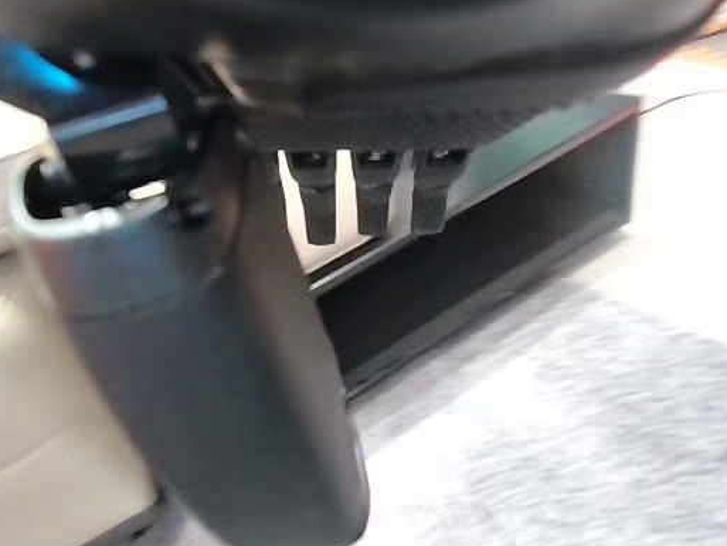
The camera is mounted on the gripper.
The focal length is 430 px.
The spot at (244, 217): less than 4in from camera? Yes.
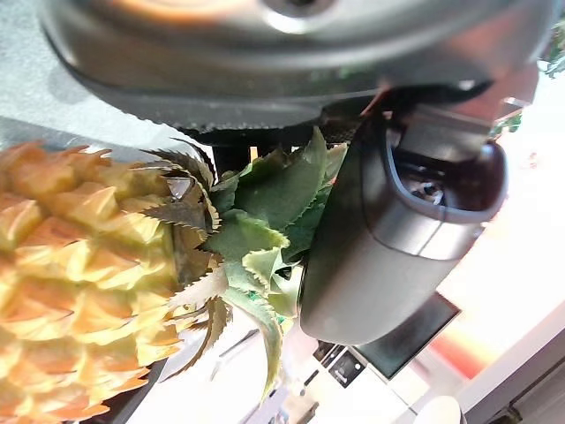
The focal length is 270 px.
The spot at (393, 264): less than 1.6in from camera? No.
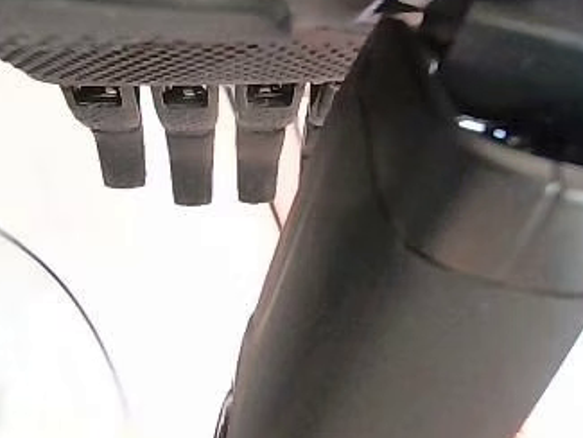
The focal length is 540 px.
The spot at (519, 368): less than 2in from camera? No.
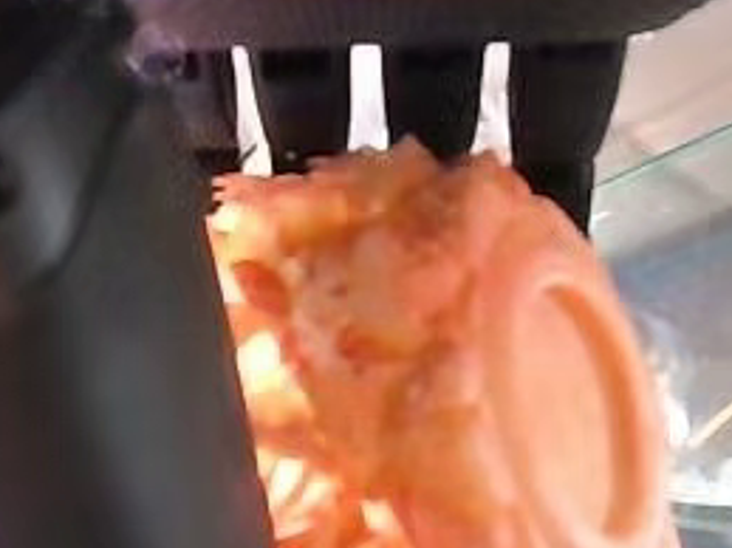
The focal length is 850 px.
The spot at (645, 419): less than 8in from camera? Yes.
